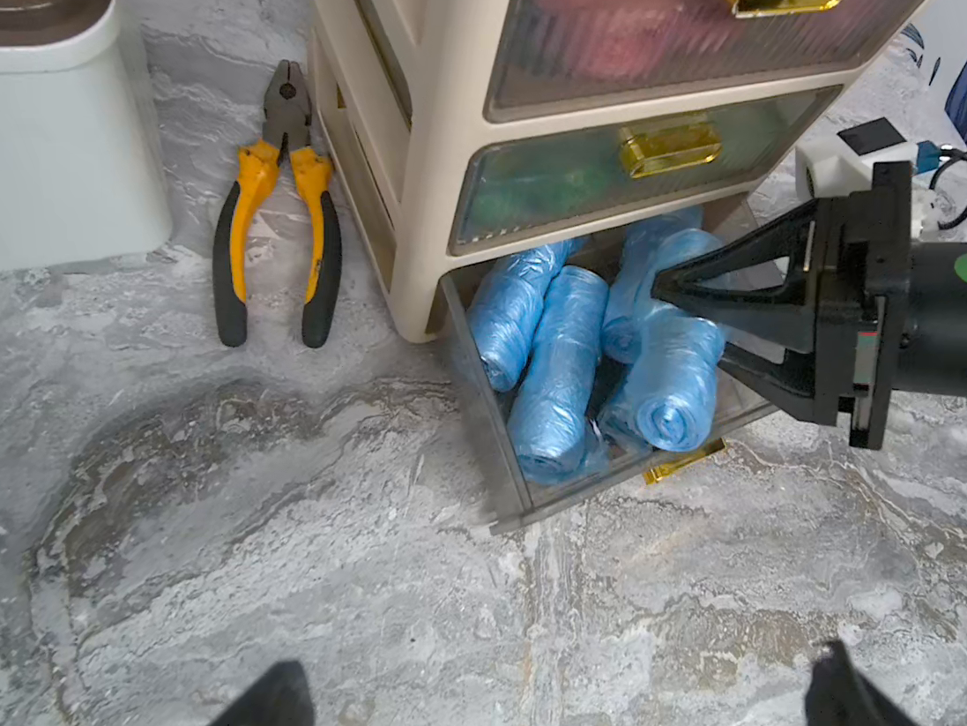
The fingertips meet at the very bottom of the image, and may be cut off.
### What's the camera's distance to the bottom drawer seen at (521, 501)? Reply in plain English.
From the look of it, the bottom drawer seen at (521, 501) is 10.0 in from the camera.

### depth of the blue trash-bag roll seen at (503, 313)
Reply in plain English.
The blue trash-bag roll seen at (503, 313) sits 11.5 in from the camera.

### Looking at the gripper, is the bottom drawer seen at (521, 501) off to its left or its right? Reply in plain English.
To grasp the bottom drawer seen at (521, 501), the jaws have to slide left.

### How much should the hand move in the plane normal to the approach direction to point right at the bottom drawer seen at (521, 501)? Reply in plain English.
The alignment correction needed for the bottom drawer seen at (521, 501) in the gripper's frame is 0.8 in to the left and 3.0 in down.

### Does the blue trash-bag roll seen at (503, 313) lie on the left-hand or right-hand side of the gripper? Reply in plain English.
To reach the blue trash-bag roll seen at (503, 313), the hand has to go left.

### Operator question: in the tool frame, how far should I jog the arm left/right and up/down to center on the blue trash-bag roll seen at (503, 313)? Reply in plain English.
The in-plane displacement from the gripper axis to the blue trash-bag roll seen at (503, 313) amounts to 1.2 in to the left and 0.9 in down.

